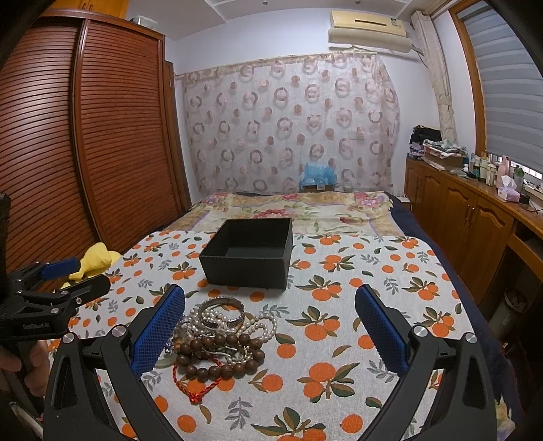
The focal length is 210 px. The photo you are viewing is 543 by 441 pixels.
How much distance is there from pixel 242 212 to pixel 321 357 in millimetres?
1257

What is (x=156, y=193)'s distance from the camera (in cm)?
119.1

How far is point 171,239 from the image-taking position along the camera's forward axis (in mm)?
484

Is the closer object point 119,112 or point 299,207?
point 119,112

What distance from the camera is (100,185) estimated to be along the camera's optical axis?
74.0cm

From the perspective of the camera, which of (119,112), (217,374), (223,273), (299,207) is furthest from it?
(299,207)

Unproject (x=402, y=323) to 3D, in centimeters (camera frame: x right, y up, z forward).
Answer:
(5.6, -4.0, 7.0)

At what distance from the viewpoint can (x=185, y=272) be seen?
35.8cm

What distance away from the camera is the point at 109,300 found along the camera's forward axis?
0.289 m

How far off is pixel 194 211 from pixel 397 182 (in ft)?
6.683

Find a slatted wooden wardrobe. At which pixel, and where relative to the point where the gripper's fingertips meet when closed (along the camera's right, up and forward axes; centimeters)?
[102, 136], offset (-82.4, 49.0, 57.1)

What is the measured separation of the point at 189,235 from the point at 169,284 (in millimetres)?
177

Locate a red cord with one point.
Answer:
[197, 387]

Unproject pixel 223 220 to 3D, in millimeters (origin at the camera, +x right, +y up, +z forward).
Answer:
(-297, 54, 1308)

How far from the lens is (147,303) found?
0.945 feet

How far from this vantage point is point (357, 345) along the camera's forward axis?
0.651 ft

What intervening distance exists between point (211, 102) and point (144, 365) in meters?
2.439

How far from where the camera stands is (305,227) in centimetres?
109.4
